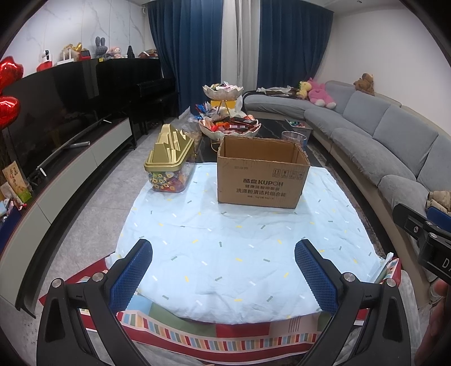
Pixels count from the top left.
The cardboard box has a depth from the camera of 41.4 cm.
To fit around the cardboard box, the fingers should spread 22.9 cm.
